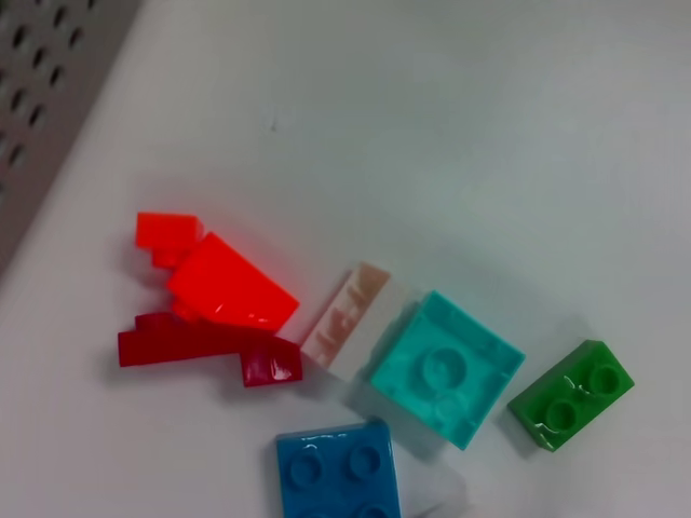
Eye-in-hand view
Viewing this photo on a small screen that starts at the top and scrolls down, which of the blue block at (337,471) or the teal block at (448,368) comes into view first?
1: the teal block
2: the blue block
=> 1
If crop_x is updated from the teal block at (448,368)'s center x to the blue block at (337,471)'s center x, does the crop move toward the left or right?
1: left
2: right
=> 1
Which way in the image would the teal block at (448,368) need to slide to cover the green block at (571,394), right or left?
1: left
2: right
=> 2
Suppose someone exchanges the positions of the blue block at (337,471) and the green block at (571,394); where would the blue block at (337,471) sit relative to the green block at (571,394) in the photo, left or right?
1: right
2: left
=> 1
